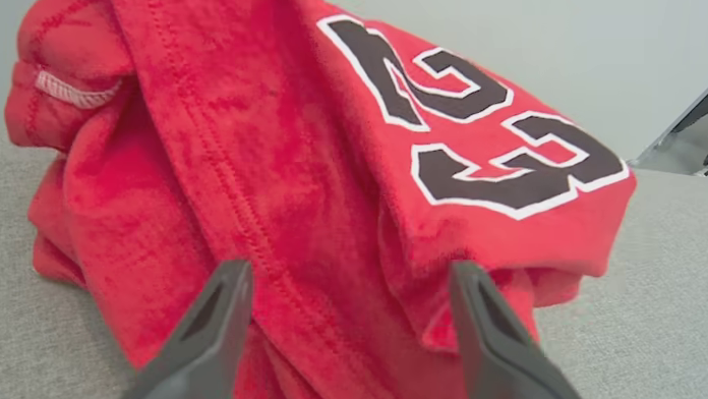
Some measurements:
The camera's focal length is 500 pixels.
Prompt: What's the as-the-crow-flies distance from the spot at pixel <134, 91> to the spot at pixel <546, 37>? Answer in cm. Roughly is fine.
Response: 72 cm

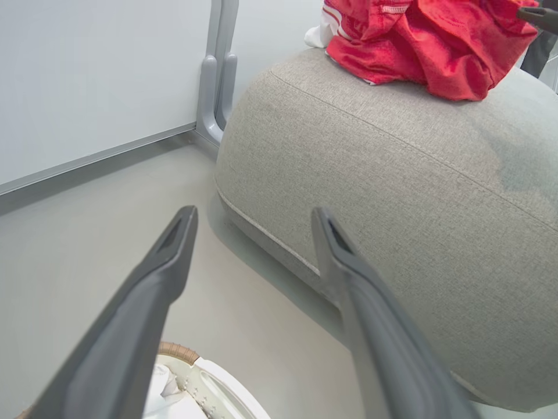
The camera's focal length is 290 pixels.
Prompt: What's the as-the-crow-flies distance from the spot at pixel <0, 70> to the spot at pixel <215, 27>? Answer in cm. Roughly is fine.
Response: 41 cm

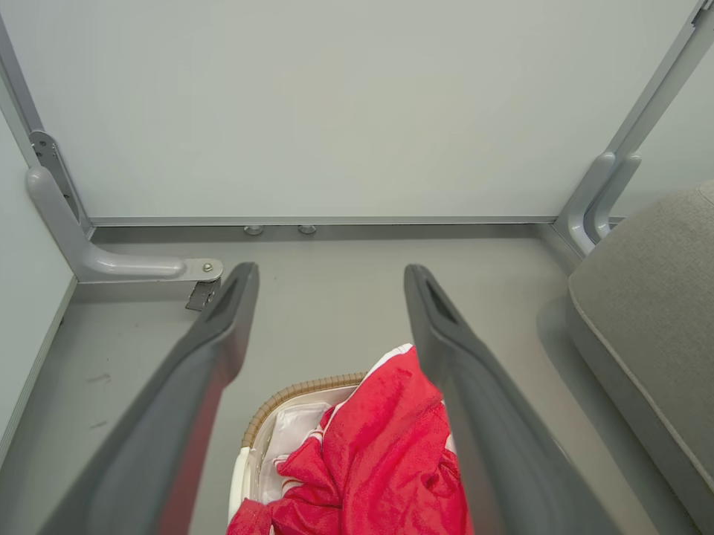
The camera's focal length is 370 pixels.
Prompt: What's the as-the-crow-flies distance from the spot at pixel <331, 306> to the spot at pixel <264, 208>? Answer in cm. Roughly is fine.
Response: 22 cm

